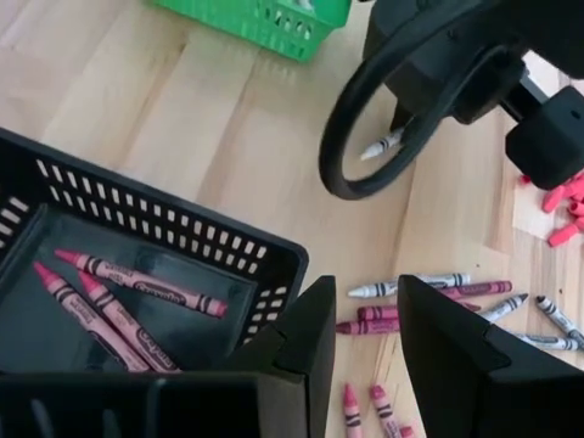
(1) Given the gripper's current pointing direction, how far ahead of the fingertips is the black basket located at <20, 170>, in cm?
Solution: To be level with the black basket located at <20, 170>, the gripper must still advance 8.5 centimetres.
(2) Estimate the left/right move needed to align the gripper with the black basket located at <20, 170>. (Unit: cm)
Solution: Lining my fingers up with the black basket located at <20, 170> takes a sideways move of 15.9 centimetres left.
